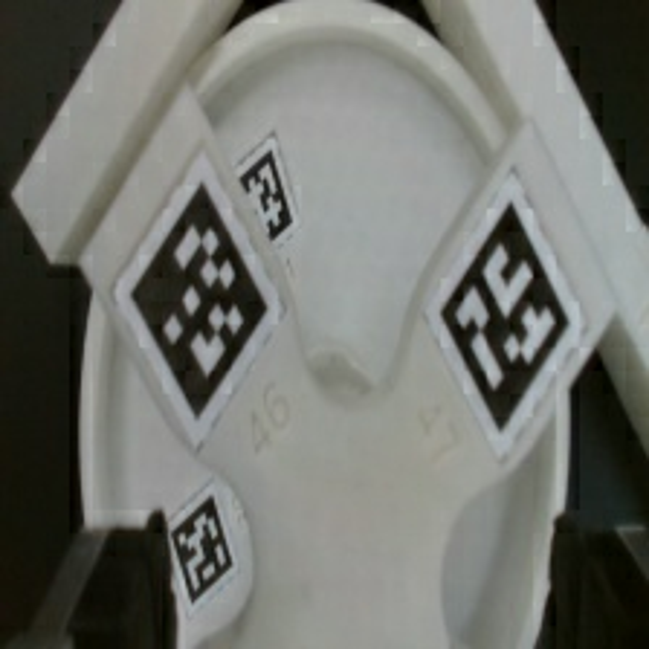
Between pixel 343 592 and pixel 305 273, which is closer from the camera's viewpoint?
pixel 343 592

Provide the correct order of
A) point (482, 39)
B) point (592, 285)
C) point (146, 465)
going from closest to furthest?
point (592, 285) → point (482, 39) → point (146, 465)

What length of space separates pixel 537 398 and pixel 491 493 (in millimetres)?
121

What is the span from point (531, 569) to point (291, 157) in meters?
0.145

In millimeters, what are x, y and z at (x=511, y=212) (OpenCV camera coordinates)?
(38, -12, 95)

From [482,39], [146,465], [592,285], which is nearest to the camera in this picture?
[592,285]

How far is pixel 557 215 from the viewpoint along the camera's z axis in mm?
95

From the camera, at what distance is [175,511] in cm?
20.2

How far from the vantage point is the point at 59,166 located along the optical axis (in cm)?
17.2

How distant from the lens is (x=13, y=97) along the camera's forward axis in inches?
7.72

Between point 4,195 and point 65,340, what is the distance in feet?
0.142

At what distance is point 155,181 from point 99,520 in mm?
127

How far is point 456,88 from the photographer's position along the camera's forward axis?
7.54 inches

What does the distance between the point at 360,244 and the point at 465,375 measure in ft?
0.366

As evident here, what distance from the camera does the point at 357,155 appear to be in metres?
0.202

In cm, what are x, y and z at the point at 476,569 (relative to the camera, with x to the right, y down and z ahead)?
(6.7, 6.4, 20.9)

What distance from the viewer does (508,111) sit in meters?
0.185

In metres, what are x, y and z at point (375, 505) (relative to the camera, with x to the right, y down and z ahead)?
(0.010, 0.022, 0.097)

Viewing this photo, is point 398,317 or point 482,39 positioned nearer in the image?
point 482,39

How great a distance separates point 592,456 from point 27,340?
0.839 feet

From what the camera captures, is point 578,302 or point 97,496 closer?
point 578,302

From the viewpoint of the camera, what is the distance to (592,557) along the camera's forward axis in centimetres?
7.2

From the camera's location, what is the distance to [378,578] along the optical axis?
98mm
